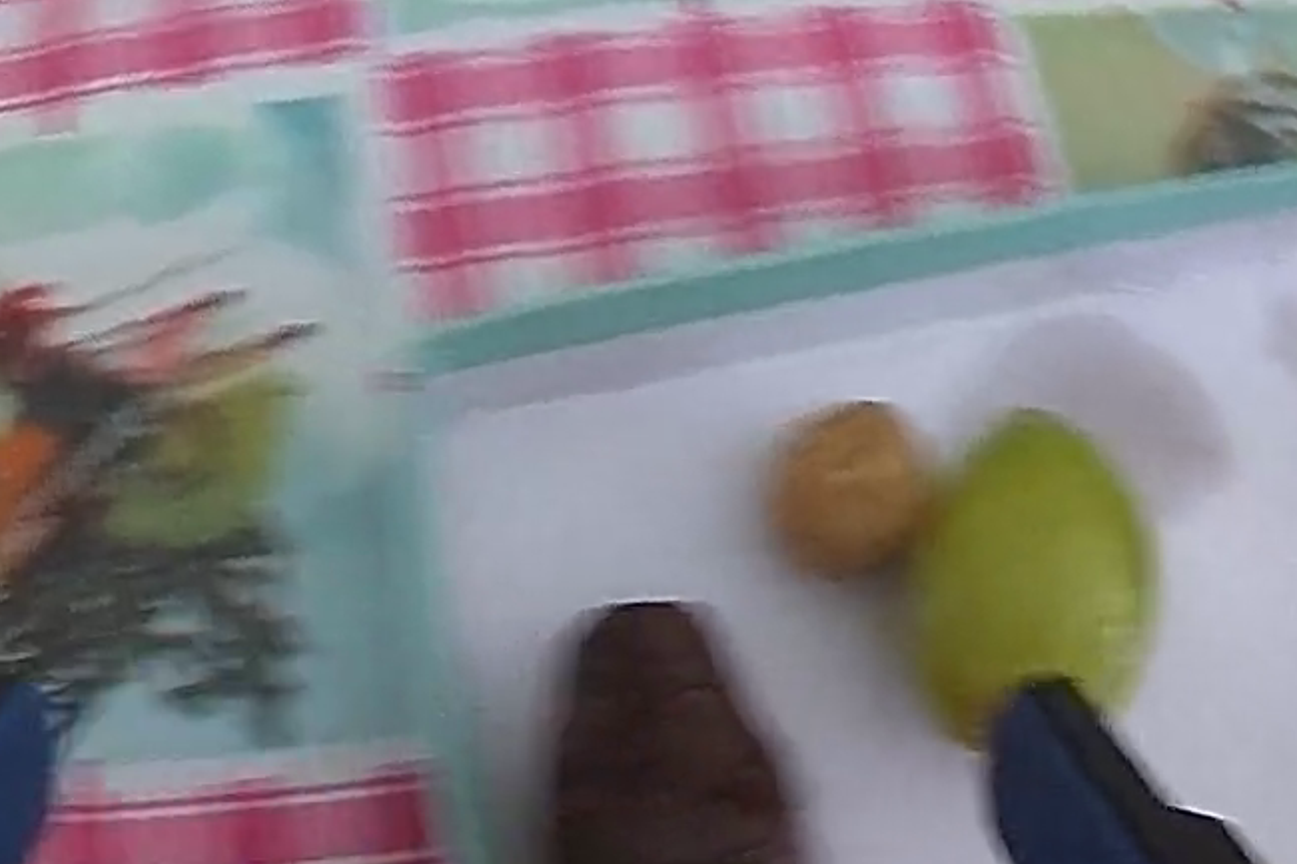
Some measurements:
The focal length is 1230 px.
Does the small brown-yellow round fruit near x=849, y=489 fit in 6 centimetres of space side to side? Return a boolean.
true
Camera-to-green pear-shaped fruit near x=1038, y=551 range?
15.5 centimetres
